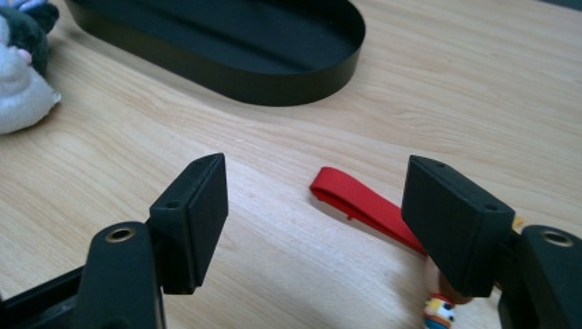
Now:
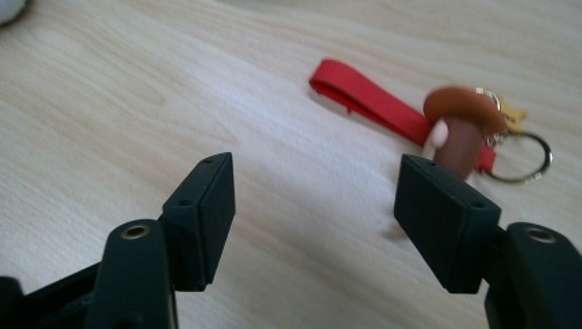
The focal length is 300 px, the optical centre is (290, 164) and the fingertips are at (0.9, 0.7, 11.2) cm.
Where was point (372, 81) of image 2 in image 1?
[370, 189]
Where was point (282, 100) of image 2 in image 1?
[283, 206]
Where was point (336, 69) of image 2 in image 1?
[335, 176]
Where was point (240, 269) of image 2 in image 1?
out of view
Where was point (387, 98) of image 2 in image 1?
[385, 204]
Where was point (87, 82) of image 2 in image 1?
[92, 184]
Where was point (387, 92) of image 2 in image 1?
[385, 198]
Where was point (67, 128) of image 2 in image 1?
[63, 230]
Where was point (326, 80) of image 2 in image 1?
[324, 187]
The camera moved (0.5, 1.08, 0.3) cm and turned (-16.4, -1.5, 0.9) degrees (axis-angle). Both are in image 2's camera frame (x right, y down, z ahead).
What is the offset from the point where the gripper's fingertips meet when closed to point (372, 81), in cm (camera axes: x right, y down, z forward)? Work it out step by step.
In image 1: (370, 189)
Lens distortion: small
Corrected for the turn = (370, 189) rotated by (16.4, 1.5, -0.9) degrees = (380, 101)
Shift in y = 101 - 81 = 20 px
Pixels from centre = 101 - 164 = -63 px
Depth = (focal length * move down - pixels from centre * move ahead) / shift = (300 * 1.08 - (-63) * 0.3) / 20 = (324 - (-18.9)) / 20 = 342.9 / 20 = 17.1 cm
Right of the camera = (x - centre x) * depth / focal length = (372 - 290) * 17.1 / 300 = 4.7 cm
Down from the camera = (y - centre y) * depth / focal length = (81 - 164) * 17.1 / 300 = -4.7 cm
From the fingertips = (right, down, depth) - fingertips = (4.7, -4.7, 17.1) - (0.9, 0.7, 11.2) = (3.8, -5.4, 5.9) cm
Would closing now pinch that exact spot? no
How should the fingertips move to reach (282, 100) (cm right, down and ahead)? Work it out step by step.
In image 1: (283, 206)
Lens distortion: small
Corrected for the turn = (283, 206) rotated by (16.4, 1.5, -0.9) degrees = (291, 120)
Shift in y = 120 - 100 = 20 px
Pixels from centre = 120 - 164 = -44 px
Depth = (focal length * move down - pixels from centre * move ahead) / shift = (300 * 1.08 - (-44) * 0.3) / 20 = (324 - (-13.2)) / 20 = 337.2 / 20 = 16.9 cm
Right of the camera = (x - centre x) * depth / focal length = (282 - 290) * 16.9 / 300 = -0.5 cm
Down from the camera = (y - centre y) * depth / focal length = (100 - 164) * 16.9 / 300 = -3.6 cm
From the fingertips = (right, down, depth) - fingertips = (-0.5, -3.6, 16.9) - (0.9, 0.7, 11.2) = (-1.4, -4.3, 5.7) cm
Would closing now pinch that exact spot? no
